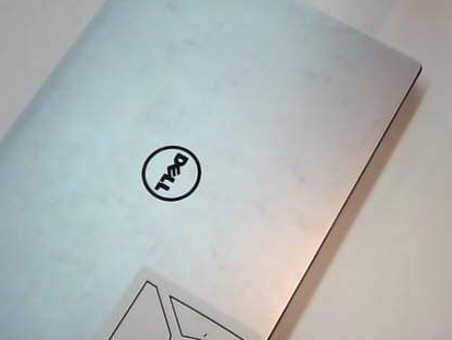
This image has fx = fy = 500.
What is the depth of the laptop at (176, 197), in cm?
34.7
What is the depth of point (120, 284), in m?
0.32
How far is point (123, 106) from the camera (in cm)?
35.0
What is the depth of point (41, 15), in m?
0.39
